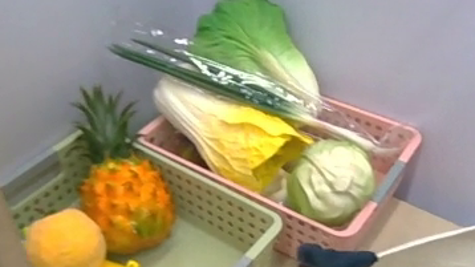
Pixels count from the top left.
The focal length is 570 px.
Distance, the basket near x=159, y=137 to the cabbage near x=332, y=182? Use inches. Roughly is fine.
10 in.
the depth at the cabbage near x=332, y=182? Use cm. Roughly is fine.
57 cm.
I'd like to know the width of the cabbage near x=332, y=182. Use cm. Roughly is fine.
8 cm.
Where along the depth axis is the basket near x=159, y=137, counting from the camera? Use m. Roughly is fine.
0.72 m.
